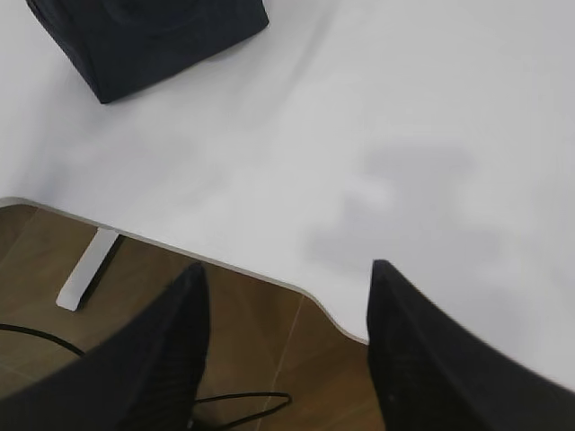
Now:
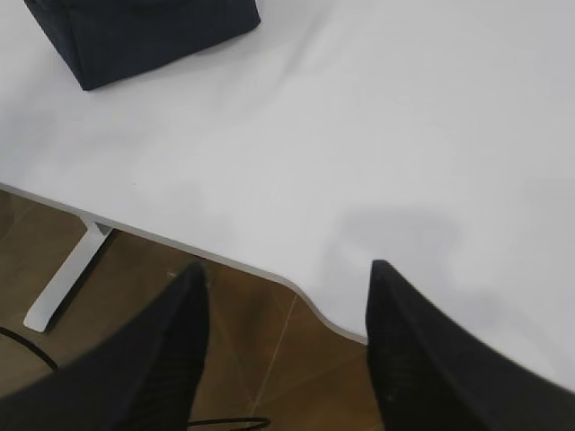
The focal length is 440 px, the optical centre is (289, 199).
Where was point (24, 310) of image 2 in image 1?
[57, 289]
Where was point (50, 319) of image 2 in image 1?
[81, 298]
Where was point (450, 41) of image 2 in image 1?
[458, 35]
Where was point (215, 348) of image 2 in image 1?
[236, 321]
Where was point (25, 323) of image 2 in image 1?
[58, 303]
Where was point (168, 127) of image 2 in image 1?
[184, 139]
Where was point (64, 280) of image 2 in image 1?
[91, 261]
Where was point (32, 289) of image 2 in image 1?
[62, 271]
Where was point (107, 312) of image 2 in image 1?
[133, 291]
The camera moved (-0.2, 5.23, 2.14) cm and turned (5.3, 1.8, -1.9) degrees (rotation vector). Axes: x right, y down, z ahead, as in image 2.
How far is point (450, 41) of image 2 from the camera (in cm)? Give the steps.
Match in image 1: (458, 35)
Lens distortion: small
Corrected for the turn = (458, 35) rotated by (-5.3, -1.8, 1.9) degrees = (442, 87)
Disparity in y = 87 − 41 = 46 px
Pixels from centre = 87 − 199 = -112 px
Depth = (focal length × move down − pixels from centre × move ahead) / disparity = (440 × 5.23 − (-112) × 2.14) / 46 = (2301.2 − (-239.68)) / 46 = 2540.88 / 46 = 55.2 cm
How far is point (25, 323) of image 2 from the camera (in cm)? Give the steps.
Match in image 1: (58, 303)
Lens distortion: small
Corrected for the turn = (58, 303) rotated by (-5.3, -1.8, 1.9) degrees = (29, 341)
Disparity in y = 341 − 323 = 18 px
Pixels from centre = 341 − 199 = 142 px
Depth = (focal length × move down − pixels from centre × move ahead) / disparity = (440 × 5.23 − 142 × 2.14) / 18 = (2301.2 − 303.88) / 18 = 1997.32 / 18 = 111.0 cm
